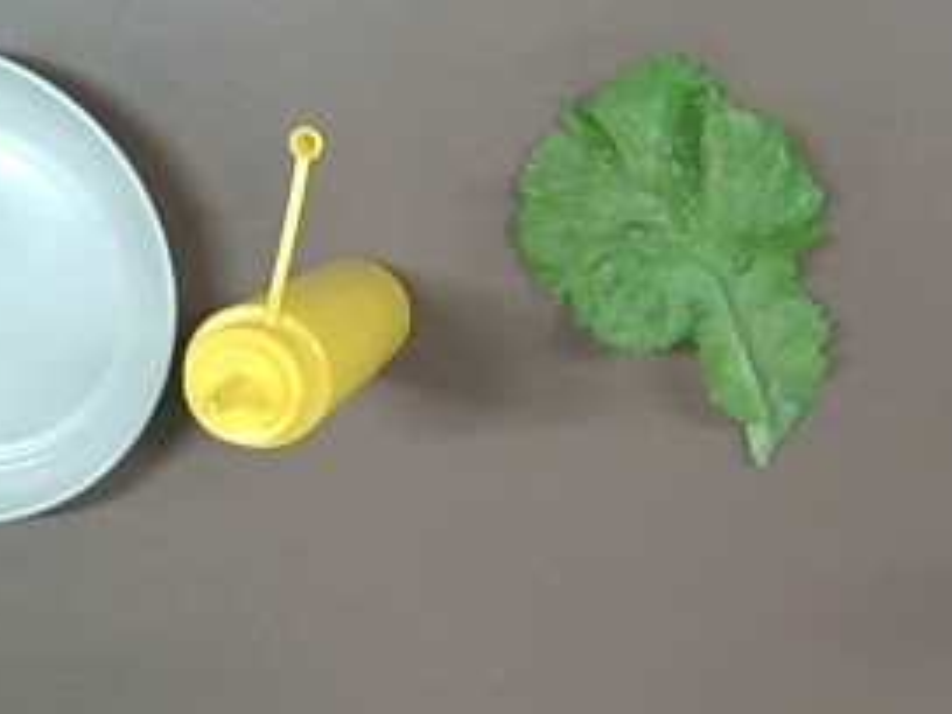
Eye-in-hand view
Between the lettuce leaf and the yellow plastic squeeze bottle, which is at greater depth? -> the lettuce leaf
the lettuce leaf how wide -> approx. 5.6 in
